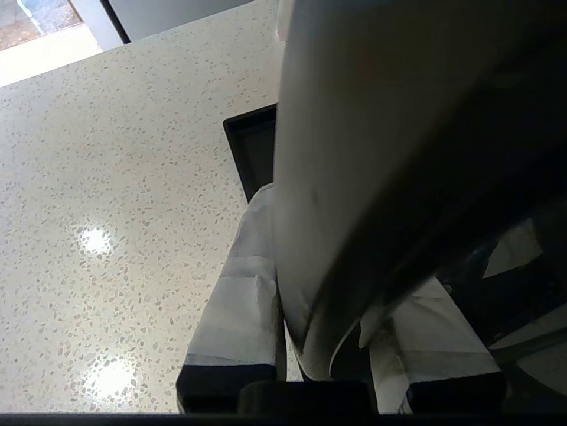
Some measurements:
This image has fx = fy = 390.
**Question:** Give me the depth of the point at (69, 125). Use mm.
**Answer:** 382 millimetres

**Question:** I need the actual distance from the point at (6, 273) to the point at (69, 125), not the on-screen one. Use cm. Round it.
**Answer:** 16 centimetres

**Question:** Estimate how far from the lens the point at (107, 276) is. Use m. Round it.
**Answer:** 0.29 metres

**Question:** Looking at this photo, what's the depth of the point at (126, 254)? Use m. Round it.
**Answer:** 0.30 metres

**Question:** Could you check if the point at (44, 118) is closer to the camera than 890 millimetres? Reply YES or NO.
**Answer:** YES

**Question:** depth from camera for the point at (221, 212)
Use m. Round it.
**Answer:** 0.31 metres

